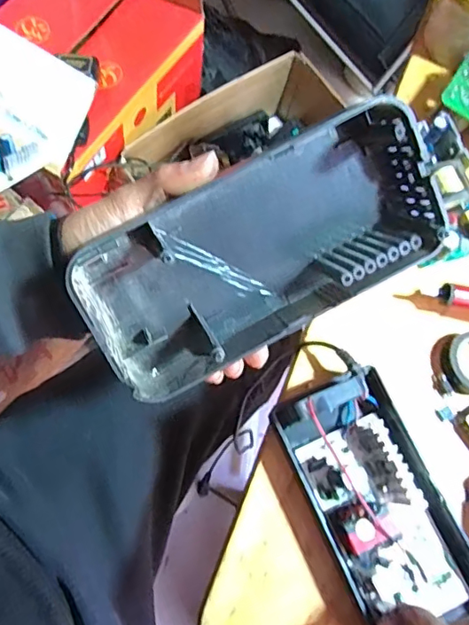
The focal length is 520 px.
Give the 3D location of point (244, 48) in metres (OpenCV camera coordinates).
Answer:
(0.020, -0.578, 1.115)

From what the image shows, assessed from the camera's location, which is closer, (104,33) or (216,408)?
(216,408)

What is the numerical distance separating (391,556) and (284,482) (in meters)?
0.080

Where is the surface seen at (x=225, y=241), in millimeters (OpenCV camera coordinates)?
(-6, -45, 326)

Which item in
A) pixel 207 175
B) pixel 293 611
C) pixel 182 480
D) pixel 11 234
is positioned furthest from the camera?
pixel 182 480

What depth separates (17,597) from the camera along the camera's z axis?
404mm

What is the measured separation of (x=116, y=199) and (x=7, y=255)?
8.3cm

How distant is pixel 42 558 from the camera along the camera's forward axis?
0.432 metres

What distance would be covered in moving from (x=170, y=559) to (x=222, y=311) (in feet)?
2.218

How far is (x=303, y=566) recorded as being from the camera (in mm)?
372

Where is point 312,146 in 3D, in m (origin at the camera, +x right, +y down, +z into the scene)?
(0.046, -0.101, 0.316)

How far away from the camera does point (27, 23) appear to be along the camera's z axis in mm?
812

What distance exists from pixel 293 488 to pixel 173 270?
0.602 ft

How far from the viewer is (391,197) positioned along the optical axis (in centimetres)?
33.6

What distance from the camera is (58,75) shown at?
718mm

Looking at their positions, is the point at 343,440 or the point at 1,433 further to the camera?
the point at 1,433

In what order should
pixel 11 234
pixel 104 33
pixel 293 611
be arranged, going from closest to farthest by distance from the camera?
pixel 11 234 < pixel 293 611 < pixel 104 33

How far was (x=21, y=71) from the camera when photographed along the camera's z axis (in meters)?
0.721

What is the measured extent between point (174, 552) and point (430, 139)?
2.385 ft

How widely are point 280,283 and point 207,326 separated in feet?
0.180

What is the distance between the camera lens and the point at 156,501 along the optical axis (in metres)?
0.490

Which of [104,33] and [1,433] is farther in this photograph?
[104,33]

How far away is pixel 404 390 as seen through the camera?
0.419 metres
